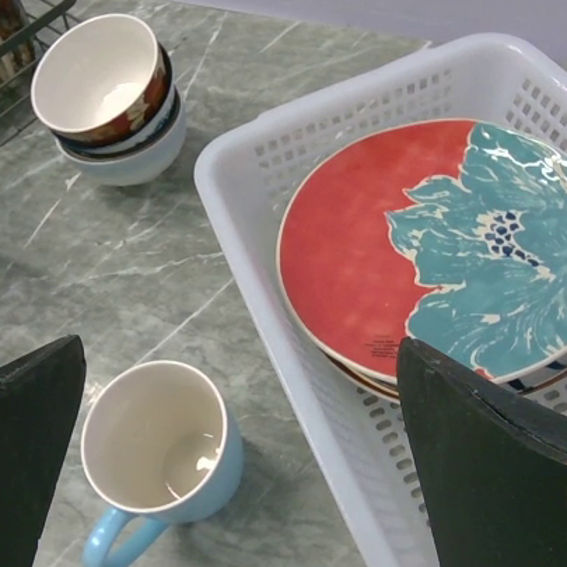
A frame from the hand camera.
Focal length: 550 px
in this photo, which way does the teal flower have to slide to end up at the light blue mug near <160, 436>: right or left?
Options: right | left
left
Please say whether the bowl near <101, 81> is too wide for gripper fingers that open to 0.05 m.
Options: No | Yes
Yes
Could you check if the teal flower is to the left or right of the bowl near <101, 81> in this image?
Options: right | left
right
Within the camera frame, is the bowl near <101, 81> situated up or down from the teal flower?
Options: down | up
up
